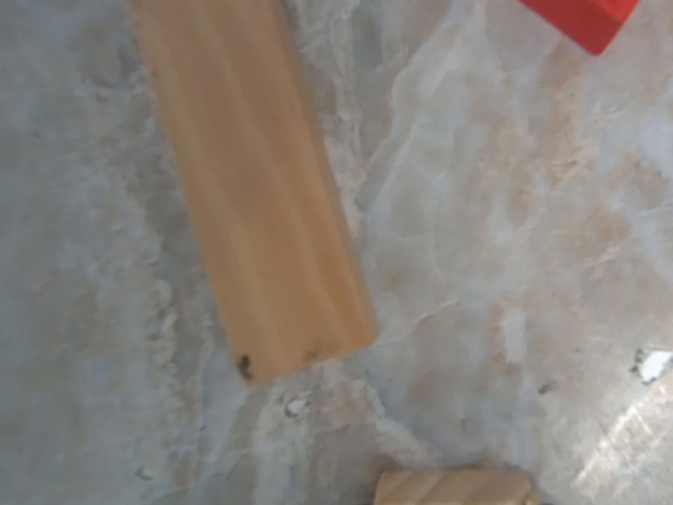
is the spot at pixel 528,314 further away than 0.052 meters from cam yes
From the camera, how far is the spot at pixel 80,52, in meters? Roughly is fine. 0.11
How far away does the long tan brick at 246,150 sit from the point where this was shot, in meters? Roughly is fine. 0.09
